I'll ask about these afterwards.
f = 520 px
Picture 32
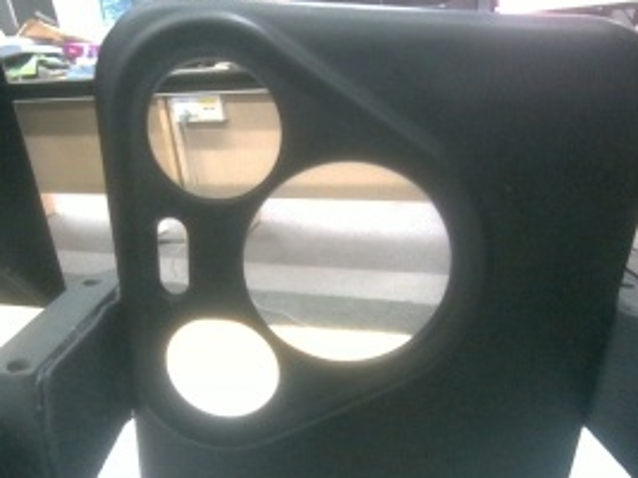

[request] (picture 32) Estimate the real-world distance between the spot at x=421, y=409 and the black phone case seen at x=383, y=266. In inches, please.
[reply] Approx. 75.4in.
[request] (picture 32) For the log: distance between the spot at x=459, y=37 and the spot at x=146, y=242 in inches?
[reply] Approx. 2.0in.
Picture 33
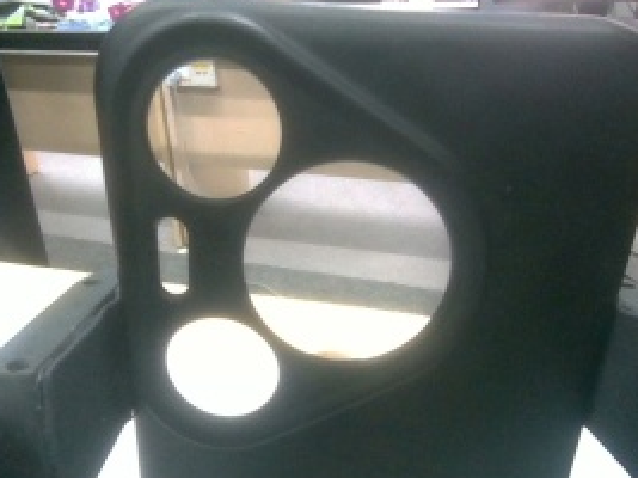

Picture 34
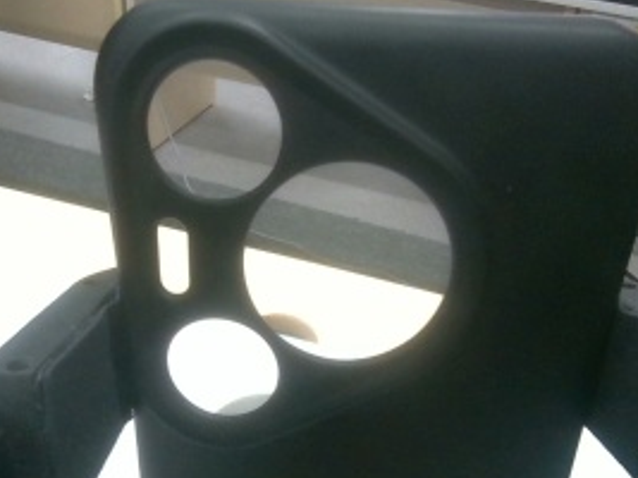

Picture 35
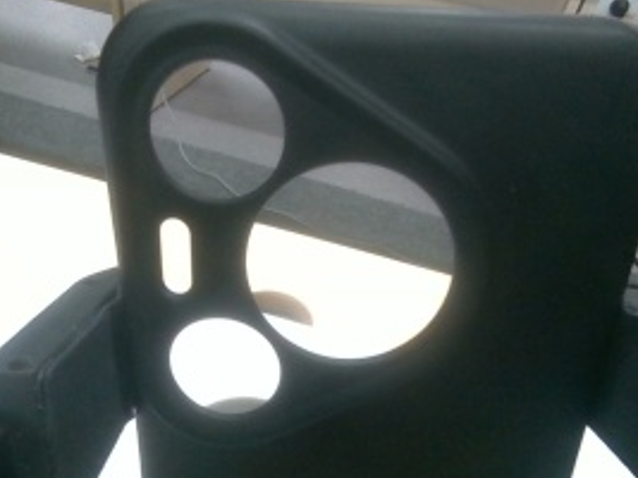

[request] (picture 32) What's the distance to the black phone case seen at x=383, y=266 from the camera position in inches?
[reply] Approx. 78.0in.
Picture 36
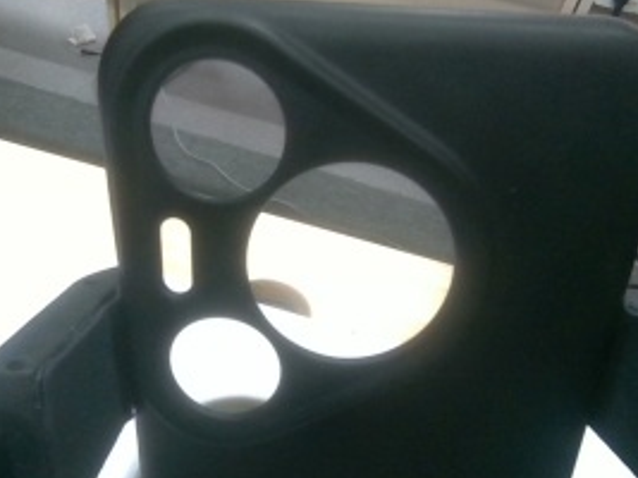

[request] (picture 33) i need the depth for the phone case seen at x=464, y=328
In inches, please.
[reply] Approx. 3.0in.
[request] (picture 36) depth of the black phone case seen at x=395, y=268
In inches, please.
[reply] Approx. 12.6in.
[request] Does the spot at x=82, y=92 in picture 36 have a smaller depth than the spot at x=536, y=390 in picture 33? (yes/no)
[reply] No.
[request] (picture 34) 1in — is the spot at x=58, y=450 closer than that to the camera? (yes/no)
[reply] No.
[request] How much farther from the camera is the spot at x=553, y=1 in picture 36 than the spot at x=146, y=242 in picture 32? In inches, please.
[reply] 47.4in.
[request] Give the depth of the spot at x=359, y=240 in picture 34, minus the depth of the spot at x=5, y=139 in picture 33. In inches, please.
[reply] 13.3in.
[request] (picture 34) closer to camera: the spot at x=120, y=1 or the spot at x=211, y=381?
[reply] The spot at x=211, y=381.
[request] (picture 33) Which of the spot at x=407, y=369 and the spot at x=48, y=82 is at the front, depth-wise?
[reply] The spot at x=407, y=369.
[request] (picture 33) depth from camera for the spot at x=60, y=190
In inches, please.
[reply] Approx. 94.1in.
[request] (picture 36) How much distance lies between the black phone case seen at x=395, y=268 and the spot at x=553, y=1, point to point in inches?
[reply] Approx. 48.7in.
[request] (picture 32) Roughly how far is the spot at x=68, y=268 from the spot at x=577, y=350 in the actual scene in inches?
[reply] Approx. 88.4in.
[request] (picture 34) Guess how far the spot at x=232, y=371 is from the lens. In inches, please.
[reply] Approx. 11.0in.
